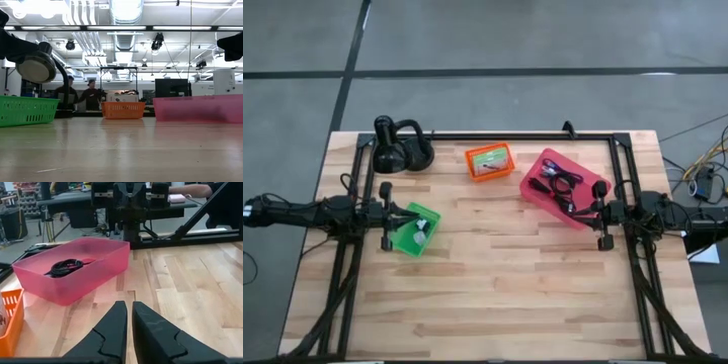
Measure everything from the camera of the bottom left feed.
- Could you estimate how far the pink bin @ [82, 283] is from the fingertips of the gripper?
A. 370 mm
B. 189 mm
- A.
